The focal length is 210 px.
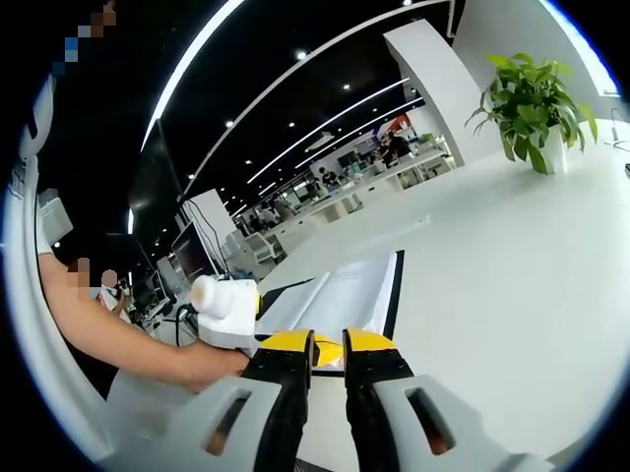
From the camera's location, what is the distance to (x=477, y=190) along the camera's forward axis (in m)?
0.506

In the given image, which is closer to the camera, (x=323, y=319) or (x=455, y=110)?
(x=323, y=319)

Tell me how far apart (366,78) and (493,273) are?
494.7cm

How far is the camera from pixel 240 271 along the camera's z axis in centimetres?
409.3

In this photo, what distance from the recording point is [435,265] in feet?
1.097

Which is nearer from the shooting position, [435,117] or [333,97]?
[435,117]

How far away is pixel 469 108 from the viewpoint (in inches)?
68.32

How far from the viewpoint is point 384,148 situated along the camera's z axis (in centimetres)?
468.0

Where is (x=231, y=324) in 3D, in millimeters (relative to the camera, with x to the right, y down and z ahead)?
(-92, 84, 180)

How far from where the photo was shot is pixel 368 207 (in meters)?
1.134

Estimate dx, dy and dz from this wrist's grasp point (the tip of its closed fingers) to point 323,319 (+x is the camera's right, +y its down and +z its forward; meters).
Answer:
(-0.005, 0.078, 0.227)

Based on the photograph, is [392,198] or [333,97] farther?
[333,97]

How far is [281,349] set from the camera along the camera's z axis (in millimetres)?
77

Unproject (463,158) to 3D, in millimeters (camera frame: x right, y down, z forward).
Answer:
(1776, -1044, 2077)

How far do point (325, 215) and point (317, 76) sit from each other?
8.623 feet

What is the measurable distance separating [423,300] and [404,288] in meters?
0.057

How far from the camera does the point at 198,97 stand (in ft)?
6.291

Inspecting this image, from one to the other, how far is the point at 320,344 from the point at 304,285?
342 mm

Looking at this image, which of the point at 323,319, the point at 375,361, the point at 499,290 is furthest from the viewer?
the point at 323,319

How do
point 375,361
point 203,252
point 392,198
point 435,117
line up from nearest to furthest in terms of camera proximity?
point 375,361 < point 203,252 < point 392,198 < point 435,117

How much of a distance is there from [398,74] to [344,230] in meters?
5.167

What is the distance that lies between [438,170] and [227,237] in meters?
4.588

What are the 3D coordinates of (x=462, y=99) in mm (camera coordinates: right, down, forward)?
(1731, -1766, 1719)

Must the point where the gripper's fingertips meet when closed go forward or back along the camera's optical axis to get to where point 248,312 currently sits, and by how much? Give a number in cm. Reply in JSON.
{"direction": "forward", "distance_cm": 6.9}

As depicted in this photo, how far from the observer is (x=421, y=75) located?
1784mm

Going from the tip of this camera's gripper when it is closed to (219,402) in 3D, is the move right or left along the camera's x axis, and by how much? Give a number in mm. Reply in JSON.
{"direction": "left", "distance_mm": 34}

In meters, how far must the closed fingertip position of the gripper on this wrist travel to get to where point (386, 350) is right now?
0.051
